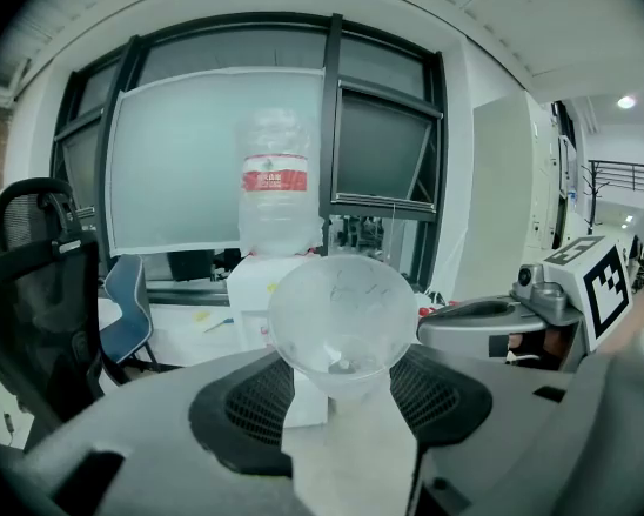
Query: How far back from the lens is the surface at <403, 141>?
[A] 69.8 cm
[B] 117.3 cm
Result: B
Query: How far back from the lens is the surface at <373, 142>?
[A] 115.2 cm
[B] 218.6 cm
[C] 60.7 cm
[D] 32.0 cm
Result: A
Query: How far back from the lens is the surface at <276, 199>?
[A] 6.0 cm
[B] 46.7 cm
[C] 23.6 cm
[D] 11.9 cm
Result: B
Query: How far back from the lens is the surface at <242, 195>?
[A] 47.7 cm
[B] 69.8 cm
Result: A
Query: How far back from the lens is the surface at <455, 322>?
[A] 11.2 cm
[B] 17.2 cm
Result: A
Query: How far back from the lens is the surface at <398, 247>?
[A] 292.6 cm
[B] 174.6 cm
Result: B
